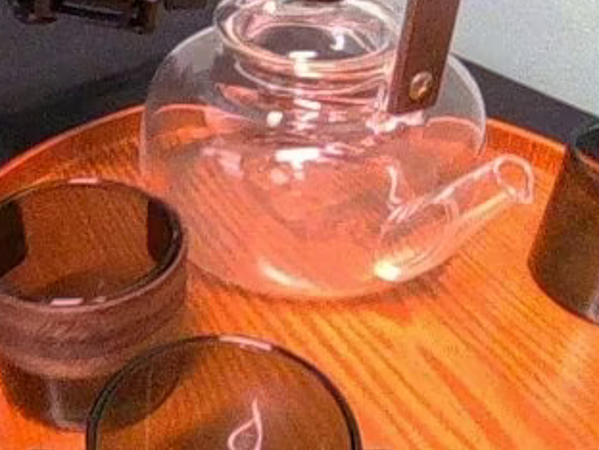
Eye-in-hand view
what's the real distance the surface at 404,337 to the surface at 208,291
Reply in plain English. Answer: The actual distance between the surface at 404,337 and the surface at 208,291 is close to 7.9 centimeters.
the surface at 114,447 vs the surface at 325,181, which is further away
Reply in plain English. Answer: In terms of distance to the camera, between the surface at 114,447 and the surface at 325,181 the larger belongs to the surface at 325,181.
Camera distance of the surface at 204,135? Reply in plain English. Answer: Along the camera's viewing axis, the surface at 204,135 is 28.3 centimeters out.
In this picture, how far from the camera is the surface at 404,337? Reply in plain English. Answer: From the lens, the surface at 404,337 is about 30.0 centimeters away.
